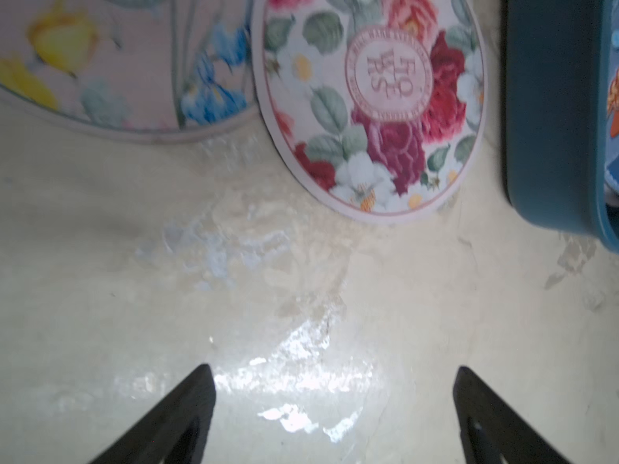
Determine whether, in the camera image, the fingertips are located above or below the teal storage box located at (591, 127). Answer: below
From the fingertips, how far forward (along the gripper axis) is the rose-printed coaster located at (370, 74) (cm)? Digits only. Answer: 13
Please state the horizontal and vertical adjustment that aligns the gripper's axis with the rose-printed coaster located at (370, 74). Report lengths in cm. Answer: 2 to the right and 10 up
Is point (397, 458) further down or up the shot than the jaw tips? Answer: down
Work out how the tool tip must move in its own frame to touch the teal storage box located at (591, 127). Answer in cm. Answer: 14 to the right, 7 up and 9 forward
